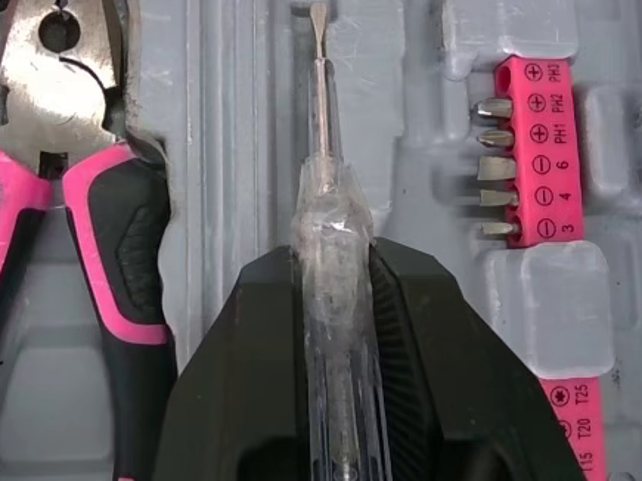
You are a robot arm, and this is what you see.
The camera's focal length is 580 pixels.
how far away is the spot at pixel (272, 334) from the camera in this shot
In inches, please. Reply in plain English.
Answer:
Its depth is about 2.8 inches.
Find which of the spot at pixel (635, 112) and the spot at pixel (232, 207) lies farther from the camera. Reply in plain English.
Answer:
The more distant is the spot at pixel (635, 112).
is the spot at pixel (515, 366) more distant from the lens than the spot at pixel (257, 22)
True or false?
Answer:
false
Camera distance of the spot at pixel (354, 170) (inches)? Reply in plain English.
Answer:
That's 4.8 inches.
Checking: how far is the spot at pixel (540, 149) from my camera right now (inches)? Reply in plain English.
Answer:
Close to 5.2 inches.
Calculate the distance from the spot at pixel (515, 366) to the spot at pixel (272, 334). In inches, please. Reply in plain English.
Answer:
Around 1.1 inches, point to point.
